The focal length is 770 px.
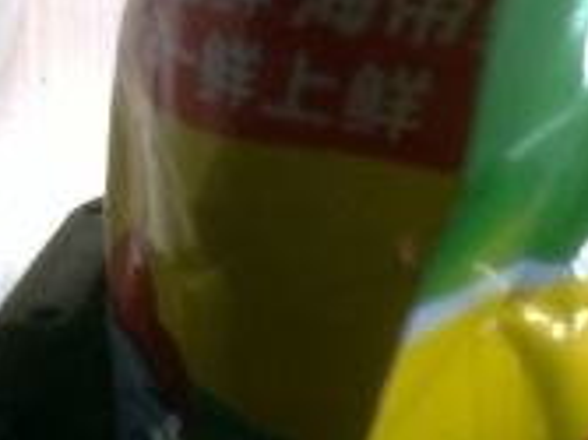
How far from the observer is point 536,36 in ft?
0.16

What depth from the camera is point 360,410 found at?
57mm

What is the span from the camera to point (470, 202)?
0.05m

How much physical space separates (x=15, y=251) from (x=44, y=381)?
198mm

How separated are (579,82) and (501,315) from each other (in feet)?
0.06

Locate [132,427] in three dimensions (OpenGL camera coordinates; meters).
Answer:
(-0.015, -0.019, -0.073)

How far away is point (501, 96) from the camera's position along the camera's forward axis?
51mm

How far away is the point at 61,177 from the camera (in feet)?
0.95

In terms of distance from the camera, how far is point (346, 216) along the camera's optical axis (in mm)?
54

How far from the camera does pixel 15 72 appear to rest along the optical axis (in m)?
0.26

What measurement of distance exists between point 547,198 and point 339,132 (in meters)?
0.02

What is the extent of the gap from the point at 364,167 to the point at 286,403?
19 millimetres

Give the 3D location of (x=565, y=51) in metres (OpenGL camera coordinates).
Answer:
(0.018, 0.011, -0.051)

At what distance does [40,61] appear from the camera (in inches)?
10.91

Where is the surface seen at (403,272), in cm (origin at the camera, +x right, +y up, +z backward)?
(0.8, -0.4, -5.4)

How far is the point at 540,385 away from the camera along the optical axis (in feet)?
0.20
